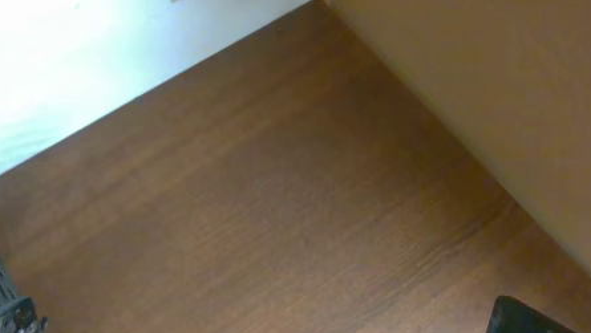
**In terms of depth, which comes first from the camera: point (168,238) or point (437,117)?**
point (168,238)

**In terms of depth, which comes first from the camera: point (168,80) or point (145,19)?**
point (145,19)

**In terms of depth, which comes first from the camera: point (41,90) or point (379,151)?**
point (41,90)

